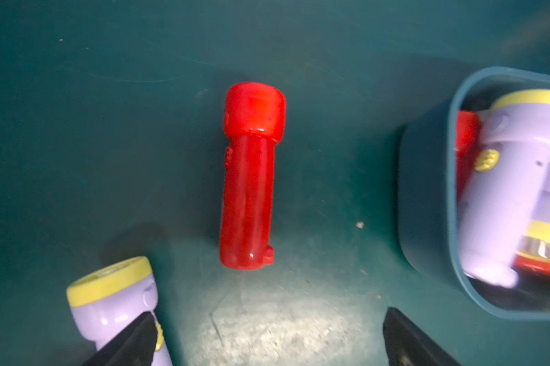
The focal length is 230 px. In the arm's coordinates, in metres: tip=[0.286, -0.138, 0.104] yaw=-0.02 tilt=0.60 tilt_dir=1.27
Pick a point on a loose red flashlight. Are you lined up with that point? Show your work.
Loose red flashlight: pixel (249, 176)
Spot straight below the gripper: (253, 264)
Error right in the image ≈ -0.003 m
Error up in the image ≈ 0.055 m
Image right, in the arm's axes = (cos(yaw), sin(yaw)) = (cos(-0.02), sin(-0.02)) = (1.000, -0.020)
Image up, in the arm's axes = (-sin(yaw), cos(yaw)) = (0.020, 1.000)
Move = error right × image right + error up × image up = -0.003 × (1.000, -0.020) + 0.055 × (0.020, 1.000) = (-0.002, 0.055) m
Goal = tip + move = (0.286, -0.138) + (-0.002, 0.055) = (0.284, -0.083) m
Distance to move = √((-0.002)² + 0.055²) = 0.055 m
Lined up (within 0.02 m)? 0.055 ≥ 0.02, so no
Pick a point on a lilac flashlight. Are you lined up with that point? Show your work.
Lilac flashlight: pixel (113, 302)
Spot straight below the gripper: (253, 264)
Error right in the image ≈ -0.082 m
Error up in the image ≈ -0.014 m
Image right, in the arm's axes = (cos(yaw), sin(yaw)) = (cos(-0.02), sin(-0.02)) = (1.000, -0.020)
Image up, in the arm's axes = (-sin(yaw), cos(yaw)) = (0.020, 1.000)
Move = error right × image right + error up × image up = -0.082 × (1.000, -0.020) + (-0.014) × (0.020, 1.000) = (-0.082, -0.012) m
Goal = tip + move = (0.286, -0.138) + (-0.082, -0.012) = (0.204, -0.150) m
Distance to move = √((-0.082)² + (-0.012)²) = 0.083 m
Lined up (within 0.02 m)? 0.083 ≥ 0.02, so no
